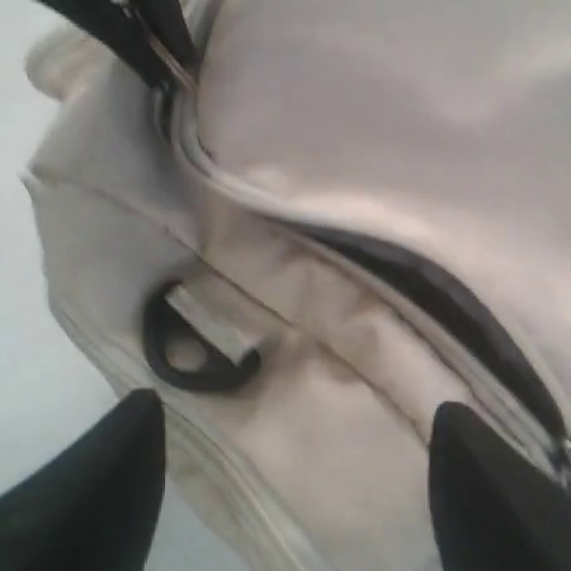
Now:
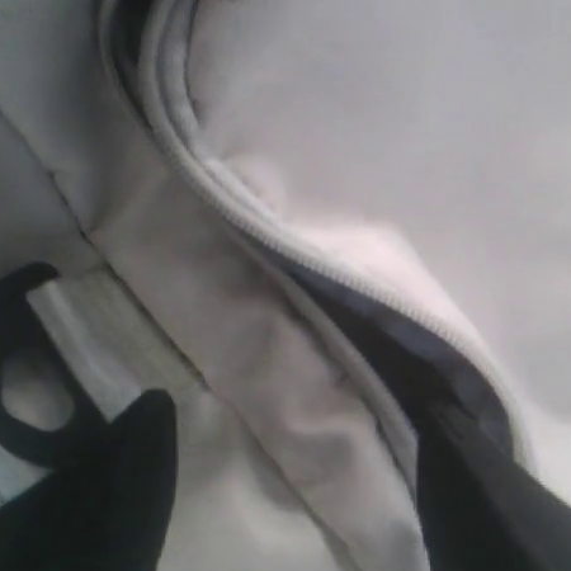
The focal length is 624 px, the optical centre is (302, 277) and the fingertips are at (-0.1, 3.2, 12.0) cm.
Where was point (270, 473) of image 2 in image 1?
[336, 364]
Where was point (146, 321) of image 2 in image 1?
[243, 295]
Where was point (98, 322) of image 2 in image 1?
[211, 302]
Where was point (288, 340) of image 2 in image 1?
[323, 278]
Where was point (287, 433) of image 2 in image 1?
[335, 332]
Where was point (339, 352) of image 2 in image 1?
[352, 273]
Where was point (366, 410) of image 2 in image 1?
[384, 306]
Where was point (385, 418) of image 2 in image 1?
[397, 306]
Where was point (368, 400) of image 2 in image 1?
[384, 299]
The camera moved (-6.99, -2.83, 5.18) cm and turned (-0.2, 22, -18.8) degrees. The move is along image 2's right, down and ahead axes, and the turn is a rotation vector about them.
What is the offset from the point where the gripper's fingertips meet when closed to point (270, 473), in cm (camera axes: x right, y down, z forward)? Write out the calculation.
Same point in image 1: (336, 364)
Lens distortion: small
Without the rotation = (336, 364) rotated by (0.2, -22, 18.8) degrees = (61, 333)
Disparity in x = 61 - 270 = -209 px
Pixels from centre = 61 - 302 = -241 px
Depth = (focal length * move right - pixels from centre * move ahead) / disparity = (624 * (-6.99) - (-241) * 5.18) / (-209) = (-4361.76 - (-1248.38)) / (-209) = -3113.38 / (-209) = 14.9 cm
Right of the camera = (x - centre x) * depth / focal length = (270 - 302) * 14.9 / 624 = -0.8 cm
Down from the camera = (y - centre y) * depth / focal length = (473 - 277) * 14.9 / 624 = 4.7 cm
From the fingertips = (right, down, depth) - fingertips = (-0.8, 4.7, 14.9) - (-0.1, 3.2, 12.0) = (-0.7, 1.5, 2.9) cm
Would closing now pinch that exact spot? no
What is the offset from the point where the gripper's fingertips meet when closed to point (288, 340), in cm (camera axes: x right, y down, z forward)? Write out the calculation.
Same point in image 1: (323, 278)
Lens distortion: small
Without the rotation = (323, 278) rotated by (0.2, -22, 18.8) degrees = (77, 242)
Disparity in x = 77 - 288 = -211 px
Pixels from centre = 77 - 302 = -225 px
Depth = (focal length * move right - pixels from centre * move ahead) / disparity = (624 * (-6.99) - (-225) * 5.18) / (-211) = (-4361.76 - (-1165.5)) / (-211) = -3196.26 / (-211) = 15.1 cm
Right of the camera = (x - centre x) * depth / focal length = (288 - 302) * 15.1 / 624 = -0.3 cm
Down from the camera = (y - centre y) * depth / focal length = (340 - 277) * 15.1 / 624 = 1.5 cm
From the fingertips = (right, down, depth) - fingertips = (-0.3, 1.5, 15.1) - (-0.1, 3.2, 12.0) = (-0.2, -1.7, 3.1) cm
Would closing now pinch that exact spot? no
